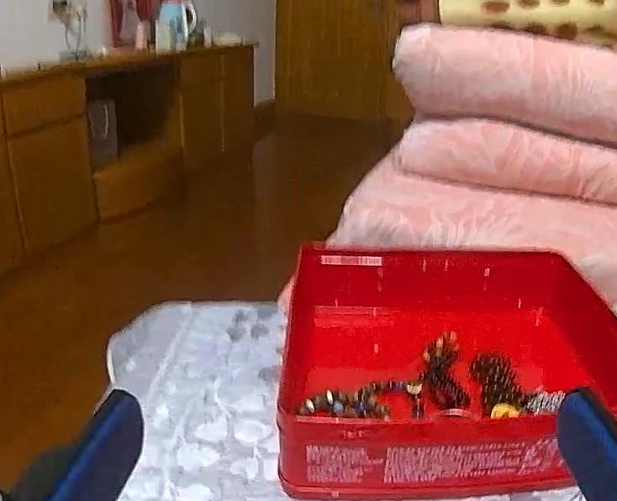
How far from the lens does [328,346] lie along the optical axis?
0.43 meters

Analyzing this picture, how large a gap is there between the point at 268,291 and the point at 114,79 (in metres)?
1.28

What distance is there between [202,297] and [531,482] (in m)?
1.25

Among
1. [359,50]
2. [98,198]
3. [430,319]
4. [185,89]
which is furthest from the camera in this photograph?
[359,50]

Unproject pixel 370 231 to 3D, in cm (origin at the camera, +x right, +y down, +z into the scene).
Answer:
(10.3, -3.2, 86.3)

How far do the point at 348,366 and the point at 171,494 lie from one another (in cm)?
18.1

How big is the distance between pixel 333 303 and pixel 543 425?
0.25 metres

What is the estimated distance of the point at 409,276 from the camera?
46.8cm

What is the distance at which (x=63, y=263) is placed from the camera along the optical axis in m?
1.64

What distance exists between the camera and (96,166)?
1.83 metres

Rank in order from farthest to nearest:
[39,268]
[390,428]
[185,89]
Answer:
[185,89]
[39,268]
[390,428]

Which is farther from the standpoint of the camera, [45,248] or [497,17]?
[45,248]

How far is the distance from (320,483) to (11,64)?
2.12 meters

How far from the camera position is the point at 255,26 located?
3.61 m

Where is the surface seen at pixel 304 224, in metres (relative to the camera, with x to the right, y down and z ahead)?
(-0.015, -0.100, 1.956)

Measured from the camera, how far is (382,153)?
2.93 meters

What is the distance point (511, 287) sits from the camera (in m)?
0.47

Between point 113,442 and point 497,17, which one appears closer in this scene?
point 113,442

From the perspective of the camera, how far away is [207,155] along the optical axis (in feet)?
8.23

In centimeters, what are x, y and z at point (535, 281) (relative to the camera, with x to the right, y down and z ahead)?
(21.7, 3.0, 46.2)

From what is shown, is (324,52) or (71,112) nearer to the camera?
(71,112)

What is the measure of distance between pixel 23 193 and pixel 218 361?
138.5cm

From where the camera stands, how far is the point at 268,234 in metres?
1.86
